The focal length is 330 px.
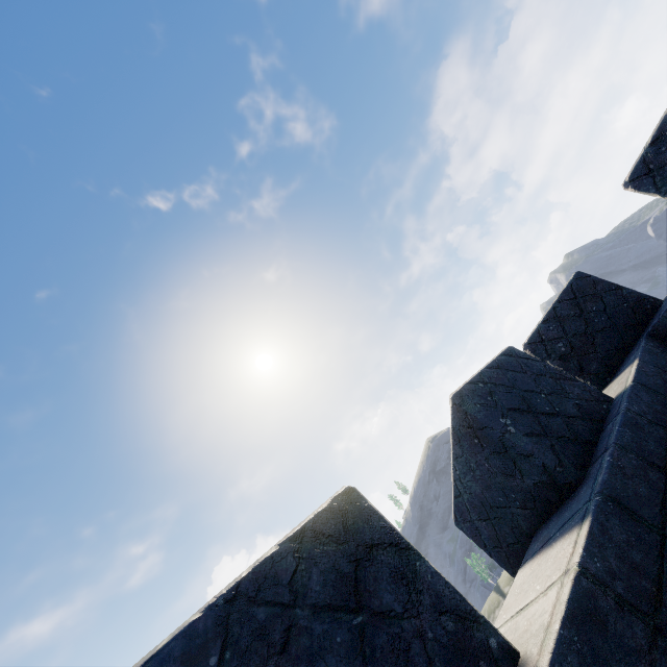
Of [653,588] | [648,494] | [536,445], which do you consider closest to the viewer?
[653,588]

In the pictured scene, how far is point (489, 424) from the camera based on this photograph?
2.52 metres

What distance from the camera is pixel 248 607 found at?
134 centimetres

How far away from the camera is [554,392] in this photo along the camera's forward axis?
295 cm

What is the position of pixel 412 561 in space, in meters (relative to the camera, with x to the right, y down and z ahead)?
(0.37, 1.08, 1.58)

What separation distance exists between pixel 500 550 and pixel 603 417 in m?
1.40

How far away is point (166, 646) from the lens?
121cm

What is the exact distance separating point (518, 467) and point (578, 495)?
41 centimetres

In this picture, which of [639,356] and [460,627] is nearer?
[460,627]

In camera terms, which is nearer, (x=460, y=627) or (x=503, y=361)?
(x=460, y=627)

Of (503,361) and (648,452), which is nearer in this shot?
(648,452)

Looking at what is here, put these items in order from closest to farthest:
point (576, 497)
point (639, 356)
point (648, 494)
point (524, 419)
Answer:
point (648, 494)
point (576, 497)
point (524, 419)
point (639, 356)

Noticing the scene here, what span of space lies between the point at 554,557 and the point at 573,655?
0.67 metres

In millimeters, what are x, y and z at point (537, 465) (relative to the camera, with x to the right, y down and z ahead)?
(1431, 926, 2342)

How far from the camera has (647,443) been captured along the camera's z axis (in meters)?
2.16

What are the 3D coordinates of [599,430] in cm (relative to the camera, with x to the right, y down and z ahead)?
(209, 76, 261)

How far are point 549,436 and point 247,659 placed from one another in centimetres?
233

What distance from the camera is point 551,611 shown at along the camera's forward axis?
1.36 metres

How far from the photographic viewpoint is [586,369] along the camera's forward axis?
4059mm

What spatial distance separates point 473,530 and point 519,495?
67 cm

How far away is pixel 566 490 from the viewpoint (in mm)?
2248

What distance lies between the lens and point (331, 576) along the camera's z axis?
1.47 meters

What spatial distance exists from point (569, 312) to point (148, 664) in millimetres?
5140
